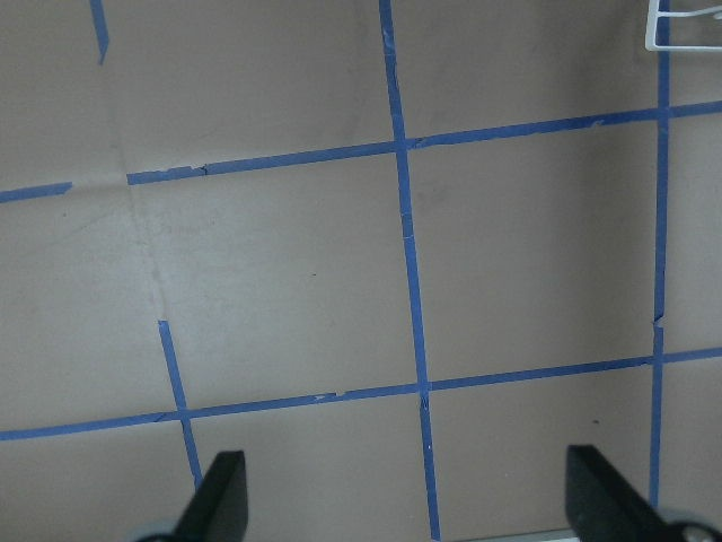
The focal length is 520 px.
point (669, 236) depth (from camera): 19.7 inches.
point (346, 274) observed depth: 19.8 inches.
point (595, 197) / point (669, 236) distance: 3.3 inches.
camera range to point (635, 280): 20.1 inches.
